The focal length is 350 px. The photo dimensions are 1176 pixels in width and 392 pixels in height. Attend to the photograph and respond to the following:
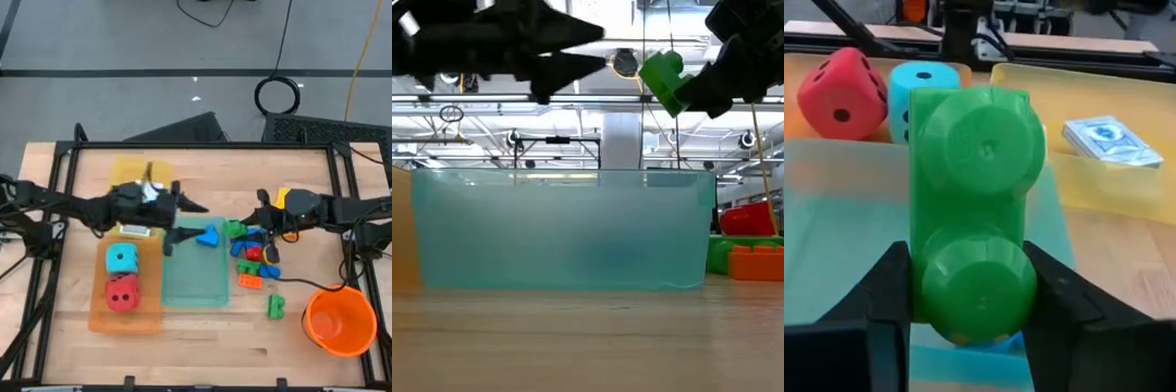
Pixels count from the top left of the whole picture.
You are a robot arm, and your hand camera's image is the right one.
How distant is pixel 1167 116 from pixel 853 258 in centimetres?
42.4

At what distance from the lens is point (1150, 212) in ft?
1.241

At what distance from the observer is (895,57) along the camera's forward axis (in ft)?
1.824

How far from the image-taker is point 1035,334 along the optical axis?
85 millimetres

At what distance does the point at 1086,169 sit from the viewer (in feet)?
1.146

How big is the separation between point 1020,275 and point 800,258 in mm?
272

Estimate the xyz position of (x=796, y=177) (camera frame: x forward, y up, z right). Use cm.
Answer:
(32.2, 1.8, -17.8)

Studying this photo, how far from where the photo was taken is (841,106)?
1.168ft

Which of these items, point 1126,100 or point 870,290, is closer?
point 870,290

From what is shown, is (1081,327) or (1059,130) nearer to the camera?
(1081,327)

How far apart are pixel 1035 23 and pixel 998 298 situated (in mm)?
2169

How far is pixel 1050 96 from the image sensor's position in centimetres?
49.7

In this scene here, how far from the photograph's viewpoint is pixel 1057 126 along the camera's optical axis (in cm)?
48.2

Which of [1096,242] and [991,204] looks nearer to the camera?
[991,204]

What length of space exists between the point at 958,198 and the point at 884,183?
27.1 cm

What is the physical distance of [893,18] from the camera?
8.031ft

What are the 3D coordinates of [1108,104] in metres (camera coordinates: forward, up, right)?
(0.494, 0.119, 0.165)
